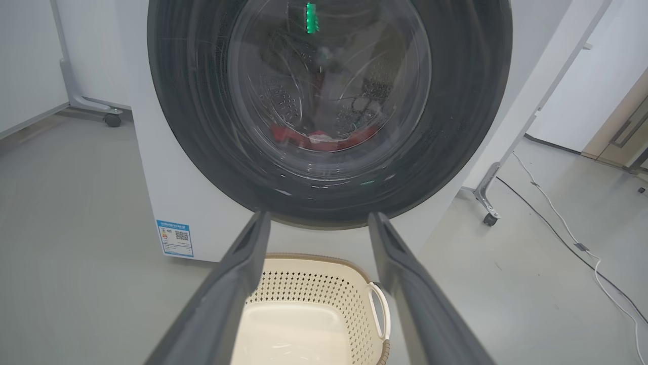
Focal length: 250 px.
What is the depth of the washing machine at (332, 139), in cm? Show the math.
True size ≈ 52.2 cm
Edge pixels: (137, 139), (483, 139)
Apparent size = 483 − 137 = 346 px
Distance from the camera = focal length × true size ÷ apparent size = 250 × 52.2 ÷ 346 = 37.7 cm
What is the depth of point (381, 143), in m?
0.420
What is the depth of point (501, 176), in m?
1.523
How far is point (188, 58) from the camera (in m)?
0.310
